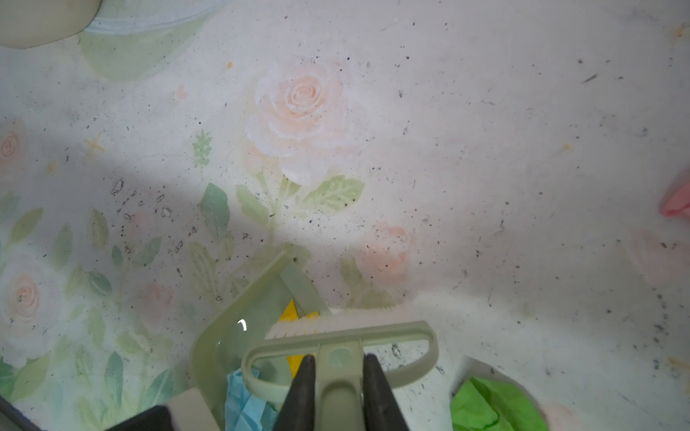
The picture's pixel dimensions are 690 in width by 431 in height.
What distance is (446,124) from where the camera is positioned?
202 mm

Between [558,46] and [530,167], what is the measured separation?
0.090m

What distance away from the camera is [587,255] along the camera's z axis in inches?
6.75

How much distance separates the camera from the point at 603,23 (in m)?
0.192

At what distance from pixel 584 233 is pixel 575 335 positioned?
0.065 meters

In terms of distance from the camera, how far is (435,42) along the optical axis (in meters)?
0.214

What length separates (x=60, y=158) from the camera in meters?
0.278

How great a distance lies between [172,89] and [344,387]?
312 mm

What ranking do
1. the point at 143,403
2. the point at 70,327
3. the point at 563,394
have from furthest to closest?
1. the point at 70,327
2. the point at 143,403
3. the point at 563,394

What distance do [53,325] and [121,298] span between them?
0.094m

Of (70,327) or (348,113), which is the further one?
(70,327)

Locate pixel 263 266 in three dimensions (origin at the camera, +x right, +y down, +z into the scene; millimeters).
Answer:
(-72, 43, 213)

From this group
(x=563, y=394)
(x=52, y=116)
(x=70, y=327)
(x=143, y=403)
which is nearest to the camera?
(x=563, y=394)

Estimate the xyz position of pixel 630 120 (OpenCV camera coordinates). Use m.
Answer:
(0.198, -0.062, 0.179)

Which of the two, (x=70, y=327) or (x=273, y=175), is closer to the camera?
(x=273, y=175)

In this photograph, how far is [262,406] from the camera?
17.5 cm

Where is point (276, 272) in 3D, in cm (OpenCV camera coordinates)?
(-6.0, 4.7, 21.0)

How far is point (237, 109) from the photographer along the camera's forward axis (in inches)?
9.50

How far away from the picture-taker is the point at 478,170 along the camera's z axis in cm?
19.3

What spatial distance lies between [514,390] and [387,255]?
0.118 meters

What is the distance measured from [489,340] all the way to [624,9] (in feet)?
0.801

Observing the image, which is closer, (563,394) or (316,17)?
(563,394)

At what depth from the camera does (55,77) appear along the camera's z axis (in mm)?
296
